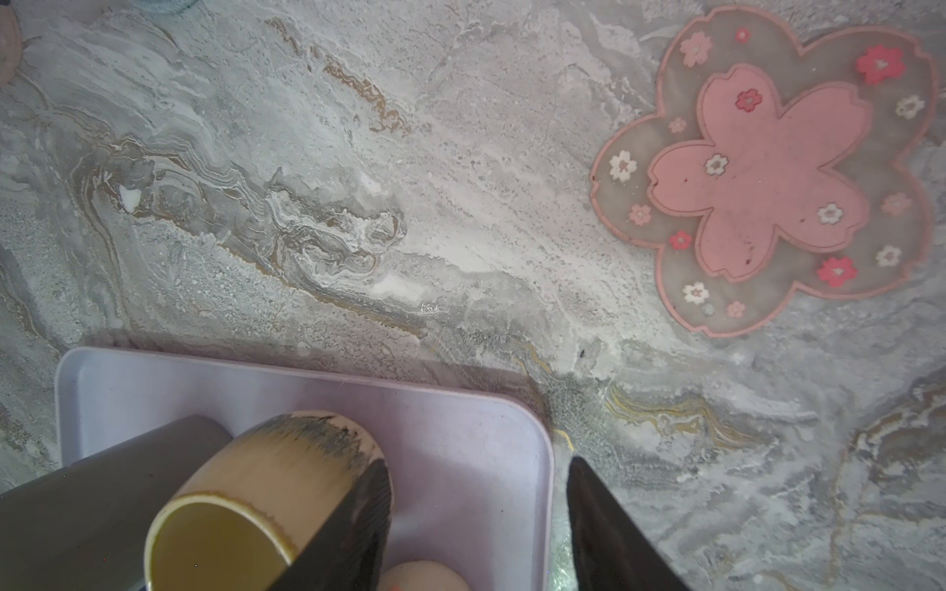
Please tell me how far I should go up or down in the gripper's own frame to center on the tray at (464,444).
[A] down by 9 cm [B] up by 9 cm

A

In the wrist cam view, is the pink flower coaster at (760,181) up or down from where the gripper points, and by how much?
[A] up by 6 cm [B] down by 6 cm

A

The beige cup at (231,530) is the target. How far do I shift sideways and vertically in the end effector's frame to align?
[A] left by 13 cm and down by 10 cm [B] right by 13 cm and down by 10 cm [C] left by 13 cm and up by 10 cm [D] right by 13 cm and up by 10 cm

A

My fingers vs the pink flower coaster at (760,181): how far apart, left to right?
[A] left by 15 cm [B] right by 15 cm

B

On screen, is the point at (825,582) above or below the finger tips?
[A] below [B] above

A

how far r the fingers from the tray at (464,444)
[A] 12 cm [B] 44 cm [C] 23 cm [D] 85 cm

A

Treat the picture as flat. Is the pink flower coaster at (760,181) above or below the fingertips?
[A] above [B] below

A

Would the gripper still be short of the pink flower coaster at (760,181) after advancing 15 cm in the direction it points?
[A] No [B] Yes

A

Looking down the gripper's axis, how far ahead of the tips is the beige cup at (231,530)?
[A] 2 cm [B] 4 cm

B

